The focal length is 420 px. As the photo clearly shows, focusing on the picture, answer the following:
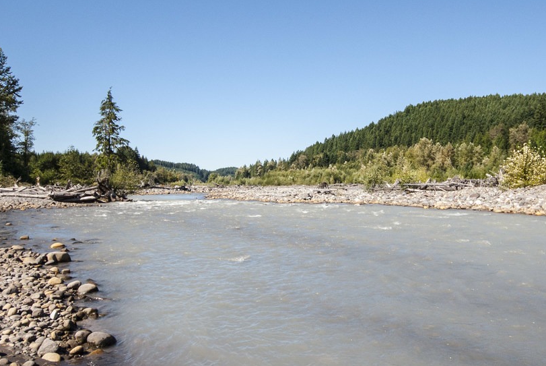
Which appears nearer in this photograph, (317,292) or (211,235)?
(317,292)

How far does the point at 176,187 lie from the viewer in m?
73.4

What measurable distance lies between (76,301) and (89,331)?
179 cm

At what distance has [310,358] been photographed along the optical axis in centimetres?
495

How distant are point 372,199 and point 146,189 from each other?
42.6 meters

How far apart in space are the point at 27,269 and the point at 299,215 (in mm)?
15377

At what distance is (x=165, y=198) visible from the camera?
152 ft

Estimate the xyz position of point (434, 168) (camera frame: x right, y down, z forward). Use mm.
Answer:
(22894, -1885, 55164)

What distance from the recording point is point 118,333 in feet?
19.6

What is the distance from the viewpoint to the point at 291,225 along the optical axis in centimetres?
1865

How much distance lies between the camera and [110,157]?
51.4 meters

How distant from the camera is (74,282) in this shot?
8352 millimetres

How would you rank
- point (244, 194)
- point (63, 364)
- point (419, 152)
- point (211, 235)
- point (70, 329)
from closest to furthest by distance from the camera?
point (63, 364), point (70, 329), point (211, 235), point (244, 194), point (419, 152)

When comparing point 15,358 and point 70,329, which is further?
point 70,329

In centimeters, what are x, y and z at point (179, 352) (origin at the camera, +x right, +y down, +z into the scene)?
(-106, 206, 526)

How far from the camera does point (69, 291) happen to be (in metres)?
7.84

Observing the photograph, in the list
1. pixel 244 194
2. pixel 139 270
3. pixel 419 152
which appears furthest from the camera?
pixel 419 152

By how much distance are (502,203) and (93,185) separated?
33723mm

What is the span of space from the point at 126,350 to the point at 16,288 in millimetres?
3429

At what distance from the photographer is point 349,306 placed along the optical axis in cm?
689

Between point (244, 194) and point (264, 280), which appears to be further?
point (244, 194)

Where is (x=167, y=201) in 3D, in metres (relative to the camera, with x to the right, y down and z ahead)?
(-8.83, 1.73, 38.85)

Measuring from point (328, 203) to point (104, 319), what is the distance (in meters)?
27.1
